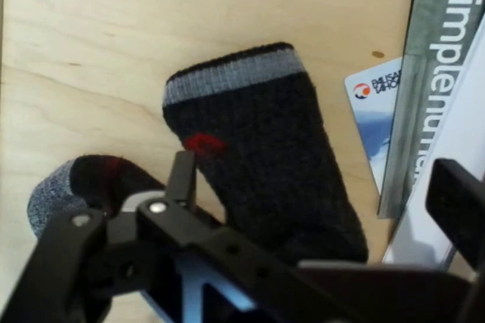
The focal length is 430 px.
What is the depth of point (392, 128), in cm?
23.7
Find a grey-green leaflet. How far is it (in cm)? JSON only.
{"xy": [440, 24], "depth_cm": 21.7}
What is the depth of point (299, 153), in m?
0.203
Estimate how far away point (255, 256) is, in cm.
9.0
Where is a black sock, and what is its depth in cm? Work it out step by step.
Location: (273, 141)
Edges: (211, 187), (330, 146)
Apparent size = sqrt((330 - 211)**2 + (187 - 146)**2) = 126 px
Actual size ~ 6.1 cm
Depth = focal length * actual size / apparent size = 430 * 6.1 / 126 = 20.8 cm
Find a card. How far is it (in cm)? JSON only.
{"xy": [373, 107], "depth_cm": 23.4}
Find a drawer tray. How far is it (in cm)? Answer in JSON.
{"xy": [96, 24], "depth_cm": 21.7}
